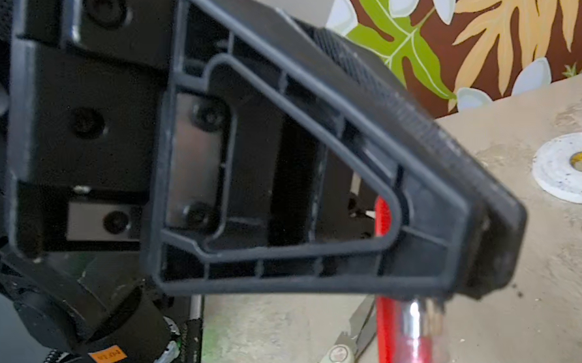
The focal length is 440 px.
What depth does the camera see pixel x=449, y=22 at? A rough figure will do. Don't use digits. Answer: sixty-one centimetres
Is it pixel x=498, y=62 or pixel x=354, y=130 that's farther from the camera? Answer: pixel x=498, y=62
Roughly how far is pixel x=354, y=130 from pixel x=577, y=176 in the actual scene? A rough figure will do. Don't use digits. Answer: forty-five centimetres
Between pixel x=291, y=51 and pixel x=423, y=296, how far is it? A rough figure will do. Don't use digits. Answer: five centimetres
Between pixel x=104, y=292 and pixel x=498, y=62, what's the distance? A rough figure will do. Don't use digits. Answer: fifty-eight centimetres
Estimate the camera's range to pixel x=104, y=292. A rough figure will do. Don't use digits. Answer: thirty-five centimetres
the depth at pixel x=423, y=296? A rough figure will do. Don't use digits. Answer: seven centimetres
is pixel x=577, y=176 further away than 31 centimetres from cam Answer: yes
